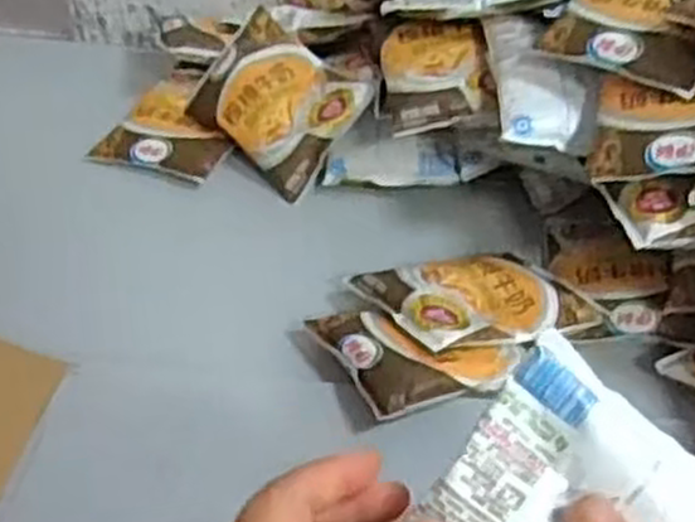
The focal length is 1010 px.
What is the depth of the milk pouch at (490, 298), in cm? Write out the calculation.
Edge pixels: (346, 280), (603, 320)
Real size ≈ 15.6 cm
Size in the image = √((603 - 346)² + (320 - 280)²) = 260 px
Distance from the camera = focal length · real size / size in the image = 1010 · 15.6 / 260 = 60.6 cm
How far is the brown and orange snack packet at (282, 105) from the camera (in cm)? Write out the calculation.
Edge pixels: (370, 73), (282, 197)
Real size ≈ 11.0 cm
Size in the image = √((370 - 282)² + (197 - 73)²) = 152 px
Distance from the camera = focal length · real size / size in the image = 1010 · 11.0 / 152 = 73.1 cm
